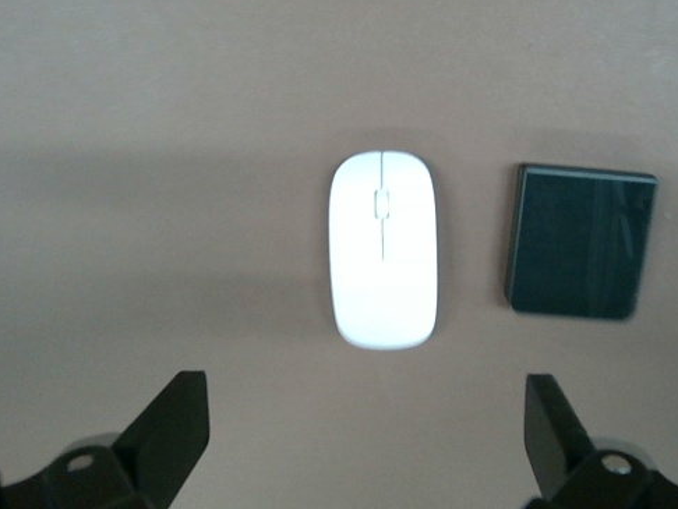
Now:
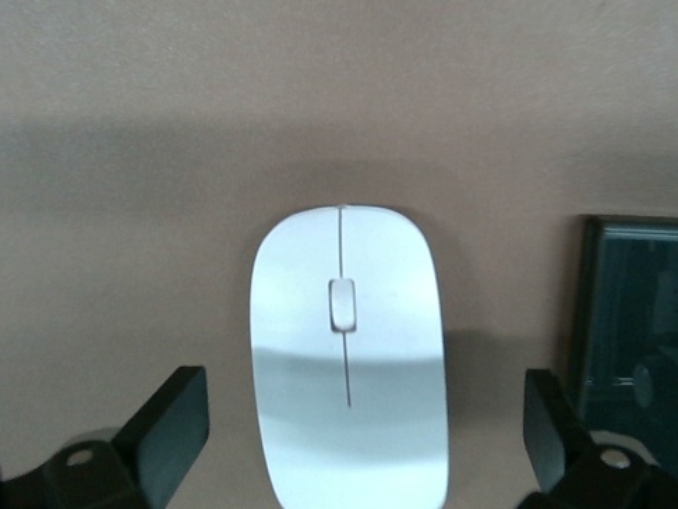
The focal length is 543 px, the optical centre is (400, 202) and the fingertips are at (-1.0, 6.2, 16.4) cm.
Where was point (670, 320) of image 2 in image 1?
[563, 222]
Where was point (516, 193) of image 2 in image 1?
[480, 148]
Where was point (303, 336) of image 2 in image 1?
[359, 221]
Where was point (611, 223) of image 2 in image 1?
[532, 166]
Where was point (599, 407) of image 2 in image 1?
[520, 276]
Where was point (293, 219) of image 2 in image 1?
[355, 157]
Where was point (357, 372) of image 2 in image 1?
[388, 241]
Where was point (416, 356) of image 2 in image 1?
[421, 234]
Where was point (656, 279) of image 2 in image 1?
[555, 199]
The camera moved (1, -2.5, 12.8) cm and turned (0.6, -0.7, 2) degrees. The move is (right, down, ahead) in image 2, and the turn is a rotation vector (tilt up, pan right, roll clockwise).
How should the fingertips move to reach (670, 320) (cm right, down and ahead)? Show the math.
In image 1: (563, 222)
Lens distortion: small
Without the rotation = (563, 222) rotated by (-0.6, 0.7, -2) degrees = (571, 222)
Disparity in x = 571 − 670 = -99 px
Pixels from centre = 571 − 400 = 171 px
Depth = (focal length × move right − pixels from centre × move ahead) / disparity = (543 × 1 − 171 × 12.8) / (-99) = (543 − 2188.8) / (-99) = -1645.8 / (-99) = 16.6 cm
Right of the camera = (x − centre x) × depth / focal length = (670 − 400) × 16.6 / 543 = 8.3 cm
Down from the camera = (y − centre y) × depth / focal length = (320 − 202) × 16.6 / 543 = 3.6 cm
Offset = (right, down, depth) − fingertips = (8.3, 3.6, 16.6) − (-1.0, 6.2, 16.4) = (9.3, -2.6, 0.2) cm
Between the fingers? no
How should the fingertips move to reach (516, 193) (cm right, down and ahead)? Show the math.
In image 1: (480, 148)
Lens distortion: small
Without the rotation = (480, 148) rotated by (-0.6, 0.7, -2) degrees = (485, 151)
Disparity in y = 151 − 193 = -42 px
Pixels from centre = 151 − 202 = -51 px
Depth = (focal length × move down − pixels from centre × move ahead) / disparity = (543 × (-2.5) − (-51) × 12.8) / (-42) = (-1357.5 − (-652.8)) / (-42) = -704.7 / (-42) = 16.8 cm
Right of the camera = (x − centre x) × depth / focal length = (516 − 400) × 16.8 / 543 = 3.6 cm
Down from the camera = (y − centre y) × depth / focal length = (193 − 202) × 16.8 / 543 = -0.3 cm
Offset = (right, down, depth) − fingertips = (3.6, -0.3, 16.8) − (-1.0, 6.2, 16.4) = (4.6, -6.5, 0.4) cm
Between the fingers? no
